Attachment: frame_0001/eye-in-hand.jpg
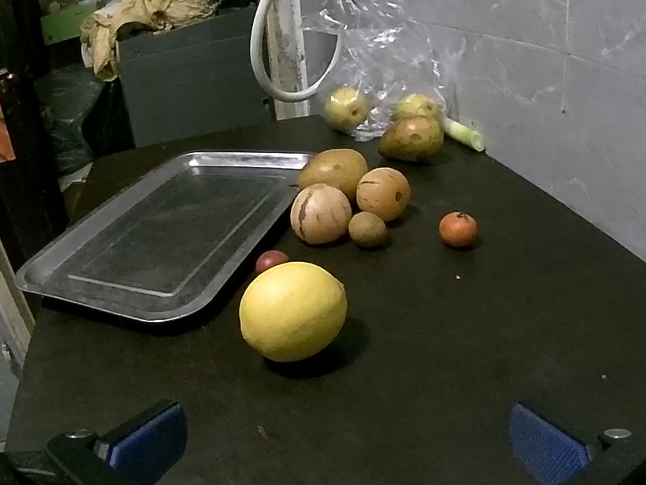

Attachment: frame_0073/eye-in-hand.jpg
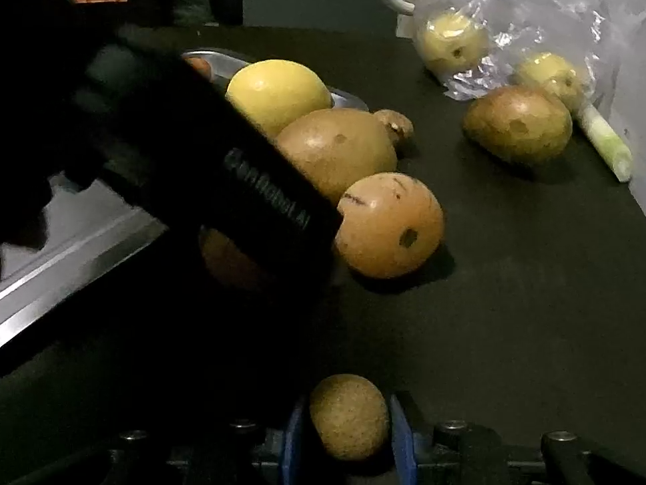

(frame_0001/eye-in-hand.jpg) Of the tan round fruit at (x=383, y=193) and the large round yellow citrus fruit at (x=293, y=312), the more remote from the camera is the tan round fruit.
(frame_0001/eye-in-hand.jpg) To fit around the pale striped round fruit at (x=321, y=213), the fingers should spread 4.9 cm.
